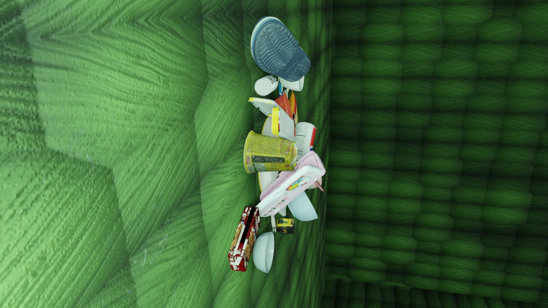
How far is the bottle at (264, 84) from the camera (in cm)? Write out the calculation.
Edges: (254, 91), (277, 79)
Real span ≈ 6.2 cm
Span in the image = √((277 - 254)² + (91 - 79)²) = 26 px
Focal length ≈ 390 px
Distance from the camera = focal length · real span / span in the image = 390 · 6.2 / 26 = 93.0 cm
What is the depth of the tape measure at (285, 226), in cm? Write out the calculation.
Edges: (276, 225), (294, 225)
Real span ≈ 6.1 cm
Span in the image = 294 - 276 = 18 px
Distance from the camera = focal length · real span / span in the image = 390 · 6.1 / 18 = 132.2 cm
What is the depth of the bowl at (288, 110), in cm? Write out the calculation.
Edges: (276, 98), (295, 134)
Real span ≈ 11.5 cm
Span in the image = √((295 - 276)² + (134 - 98)²) = 41 px
Distance from the camera = focal length · real span / span in the image = 390 · 11.5 / 41 = 109.4 cm
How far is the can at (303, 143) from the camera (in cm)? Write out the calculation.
Edges: (302, 121), (298, 160)
Real span ≈ 12.8 cm
Span in the image = √((302 - 298)² + (160 - 121)²) = 39 px
Distance from the camera = focal length · real span / span in the image = 390 · 12.8 / 39 = 128.0 cm
